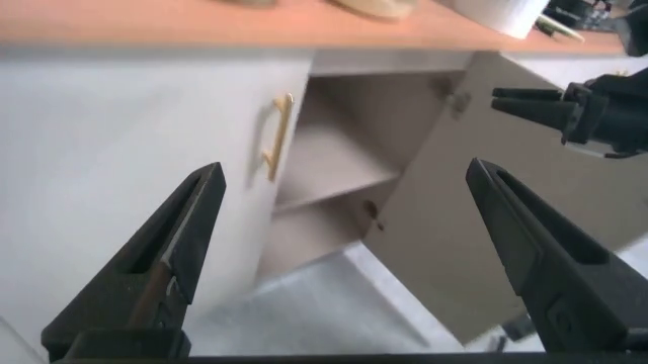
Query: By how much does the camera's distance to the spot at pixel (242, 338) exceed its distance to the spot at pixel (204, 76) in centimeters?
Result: 54.8 cm.
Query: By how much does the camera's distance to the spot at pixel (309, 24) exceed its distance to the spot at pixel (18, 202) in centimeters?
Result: 8.5 cm.
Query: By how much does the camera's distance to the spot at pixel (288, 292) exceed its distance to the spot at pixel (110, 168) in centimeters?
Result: 64.8 cm.
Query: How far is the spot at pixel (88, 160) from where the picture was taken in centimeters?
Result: 32.0 cm.
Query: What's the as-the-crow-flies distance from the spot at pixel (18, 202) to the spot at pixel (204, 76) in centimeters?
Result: 21.7 cm.
